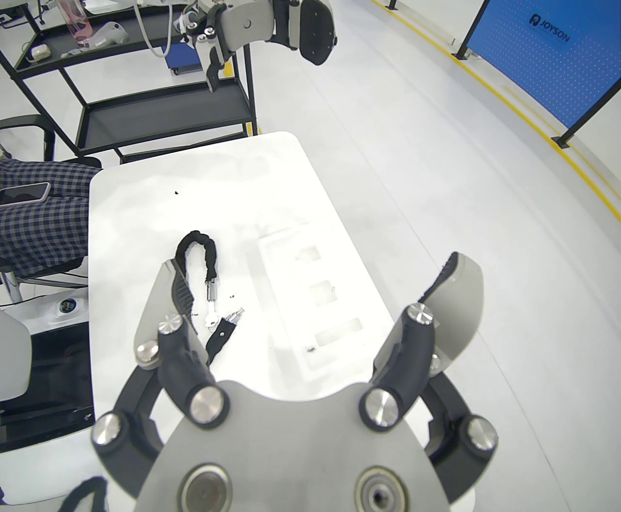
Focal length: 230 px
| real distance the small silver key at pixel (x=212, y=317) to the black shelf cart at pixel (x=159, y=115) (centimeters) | 108 |
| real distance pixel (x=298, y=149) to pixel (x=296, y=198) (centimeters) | 19 |
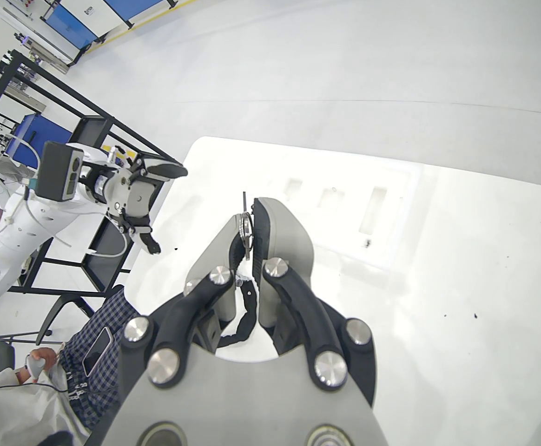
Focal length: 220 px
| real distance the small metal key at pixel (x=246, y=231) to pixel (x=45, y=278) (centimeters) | 338 |
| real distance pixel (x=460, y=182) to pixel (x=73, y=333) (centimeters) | 260 |
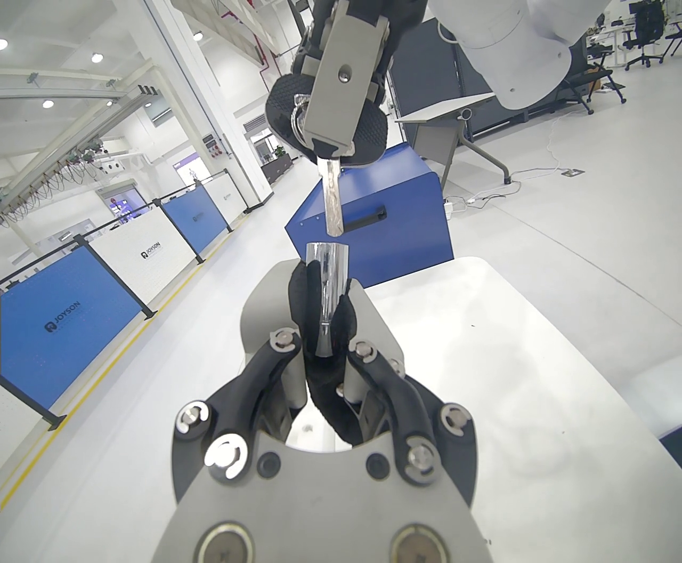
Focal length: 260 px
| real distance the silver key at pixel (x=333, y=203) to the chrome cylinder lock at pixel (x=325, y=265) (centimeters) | 3 |
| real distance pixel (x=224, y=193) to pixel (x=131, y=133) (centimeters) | 271 |
